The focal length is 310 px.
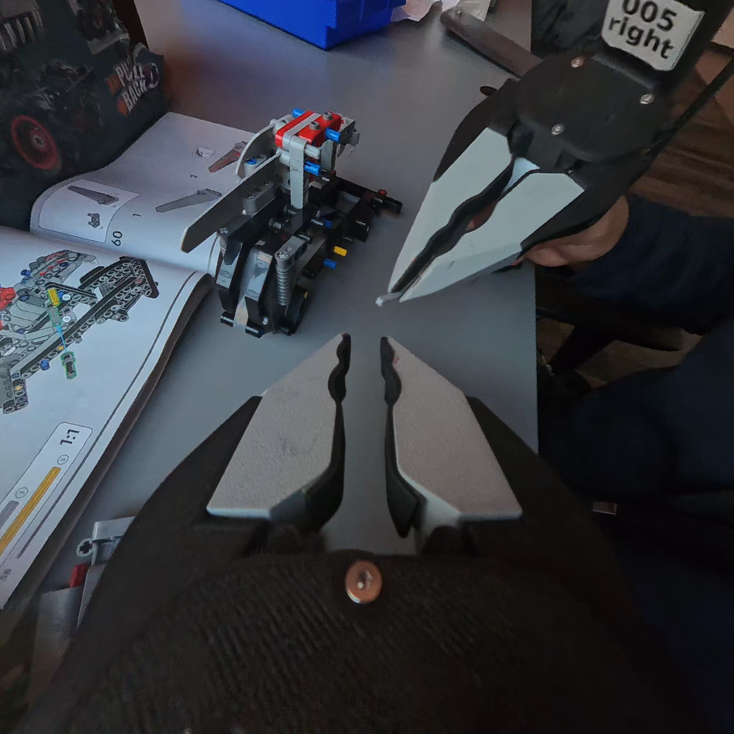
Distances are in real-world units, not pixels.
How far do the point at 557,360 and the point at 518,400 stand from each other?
375 mm

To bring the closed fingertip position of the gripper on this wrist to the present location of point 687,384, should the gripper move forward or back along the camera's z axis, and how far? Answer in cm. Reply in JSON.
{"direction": "forward", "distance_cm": 5.1}

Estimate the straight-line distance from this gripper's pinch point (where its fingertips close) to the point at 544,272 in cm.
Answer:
35.3

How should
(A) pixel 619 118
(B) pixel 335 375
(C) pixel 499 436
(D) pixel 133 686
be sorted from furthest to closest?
1. (A) pixel 619 118
2. (B) pixel 335 375
3. (C) pixel 499 436
4. (D) pixel 133 686

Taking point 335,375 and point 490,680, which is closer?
point 490,680

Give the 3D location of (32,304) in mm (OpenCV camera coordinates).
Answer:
(-189, -36, 174)

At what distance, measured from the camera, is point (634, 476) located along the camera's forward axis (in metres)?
0.213

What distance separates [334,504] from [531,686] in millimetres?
48

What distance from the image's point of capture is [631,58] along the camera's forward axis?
5.94 inches

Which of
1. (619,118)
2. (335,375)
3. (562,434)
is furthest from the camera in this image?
(562,434)

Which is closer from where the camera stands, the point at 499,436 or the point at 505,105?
the point at 499,436

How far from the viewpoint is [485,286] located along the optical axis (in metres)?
0.260

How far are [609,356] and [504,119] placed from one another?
1447 mm

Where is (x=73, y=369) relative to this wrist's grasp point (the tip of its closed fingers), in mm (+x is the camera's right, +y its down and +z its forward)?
(-159, 17, 15)

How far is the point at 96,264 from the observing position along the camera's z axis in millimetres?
187

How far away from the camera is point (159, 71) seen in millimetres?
268

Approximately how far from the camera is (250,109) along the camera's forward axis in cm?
32.8

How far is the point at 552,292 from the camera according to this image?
0.389 meters

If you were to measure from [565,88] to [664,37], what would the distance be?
3.7 cm

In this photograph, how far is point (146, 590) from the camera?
0.052m

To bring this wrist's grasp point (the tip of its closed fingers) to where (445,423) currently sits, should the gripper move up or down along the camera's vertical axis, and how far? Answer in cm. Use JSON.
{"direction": "down", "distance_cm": 3.1}

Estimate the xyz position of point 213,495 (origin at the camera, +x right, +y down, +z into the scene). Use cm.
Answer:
(-3.3, 2.8, 6.7)

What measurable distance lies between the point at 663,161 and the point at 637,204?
3.021 m

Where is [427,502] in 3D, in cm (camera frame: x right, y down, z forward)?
(1.3, 2.9, 6.6)

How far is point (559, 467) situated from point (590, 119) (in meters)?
0.245

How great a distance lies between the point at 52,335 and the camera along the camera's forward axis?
0.564 feet

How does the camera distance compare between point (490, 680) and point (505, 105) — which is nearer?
point (490, 680)
